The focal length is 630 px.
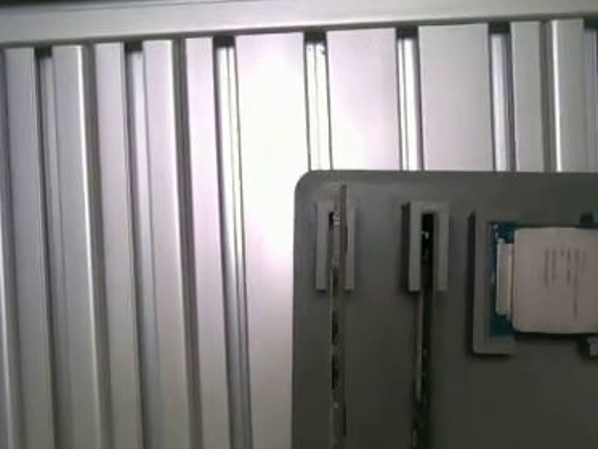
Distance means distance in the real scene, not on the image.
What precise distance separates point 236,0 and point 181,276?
4.83 inches

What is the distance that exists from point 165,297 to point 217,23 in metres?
0.121

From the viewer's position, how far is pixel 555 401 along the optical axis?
0.861 ft

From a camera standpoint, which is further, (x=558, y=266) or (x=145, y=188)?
(x=145, y=188)

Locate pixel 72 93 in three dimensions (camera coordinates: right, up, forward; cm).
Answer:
(-9.9, 5.7, 27.9)

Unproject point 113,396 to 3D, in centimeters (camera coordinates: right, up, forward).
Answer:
(-8.2, -7.6, 27.2)

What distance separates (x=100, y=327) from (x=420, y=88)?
175 mm

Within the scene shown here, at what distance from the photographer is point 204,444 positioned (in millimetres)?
270

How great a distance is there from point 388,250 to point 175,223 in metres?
0.093

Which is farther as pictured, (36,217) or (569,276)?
(36,217)

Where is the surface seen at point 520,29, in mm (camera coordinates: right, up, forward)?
(95, 83, 279)

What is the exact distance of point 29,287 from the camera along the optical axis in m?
0.275

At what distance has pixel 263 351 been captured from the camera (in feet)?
0.890

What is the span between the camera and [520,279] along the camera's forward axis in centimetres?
25.3

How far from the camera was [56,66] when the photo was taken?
28.0cm

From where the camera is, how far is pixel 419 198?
0.269m

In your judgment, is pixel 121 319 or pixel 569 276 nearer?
pixel 569 276

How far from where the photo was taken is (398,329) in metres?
0.266

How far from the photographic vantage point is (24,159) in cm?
27.8

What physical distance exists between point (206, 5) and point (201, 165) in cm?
7.0

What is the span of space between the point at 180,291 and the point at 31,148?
0.299ft
